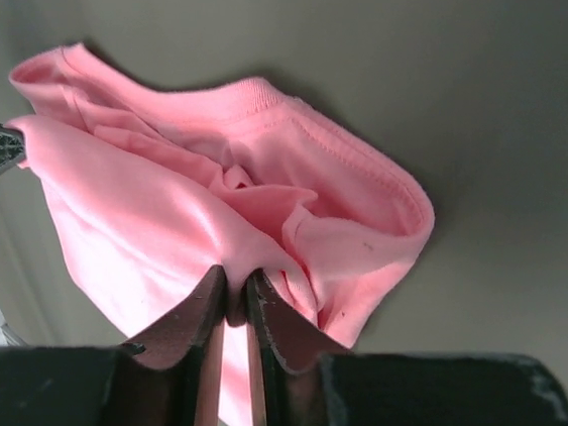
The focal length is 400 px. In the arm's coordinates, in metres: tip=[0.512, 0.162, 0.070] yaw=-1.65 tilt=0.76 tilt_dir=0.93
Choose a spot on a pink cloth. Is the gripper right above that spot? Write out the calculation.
Pink cloth: at (167, 187)
Where the gripper would land: (272, 243)
Offset right in the image ≈ -0.040 m
Offset up in the image ≈ 0.021 m
Image right, in the arm's axes = (cos(yaw), sin(yaw)) = (cos(-1.65), sin(-1.65)) = (-0.079, -0.997)
Image up, in the arm's axes = (-sin(yaw), cos(yaw)) = (0.997, -0.079)
Move = offset right · image right + offset up · image up = -0.040 · (-0.079, -0.997) + 0.021 · (0.997, -0.079) = (0.024, 0.038) m
Target = tip + move = (0.512, 0.162) + (0.024, 0.038) = (0.536, 0.200) m
Length of the move = √(0.024² + 0.038²) = 0.045 m
Lined up (within 0.02 m)? 0.045 ≥ 0.02, so no
